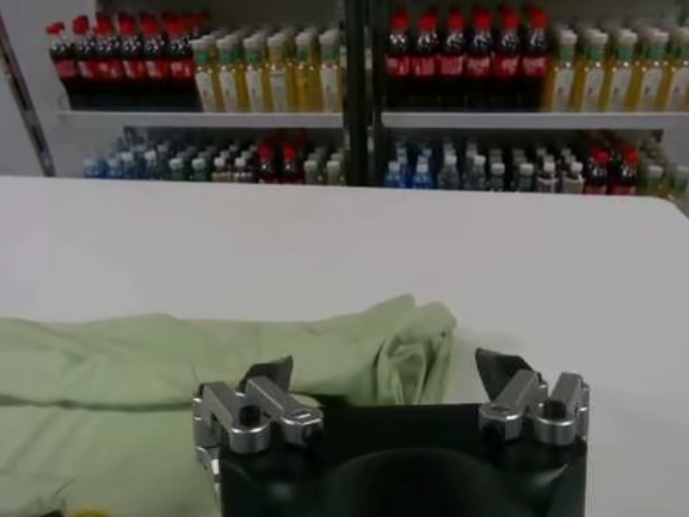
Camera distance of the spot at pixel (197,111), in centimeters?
138.3cm
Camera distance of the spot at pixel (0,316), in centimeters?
43.3cm
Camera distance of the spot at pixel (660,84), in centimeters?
113.5cm
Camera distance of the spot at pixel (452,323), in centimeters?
36.2cm
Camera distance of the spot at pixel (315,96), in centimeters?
132.0cm
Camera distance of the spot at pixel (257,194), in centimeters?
64.3cm
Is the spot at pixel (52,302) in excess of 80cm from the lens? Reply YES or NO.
NO
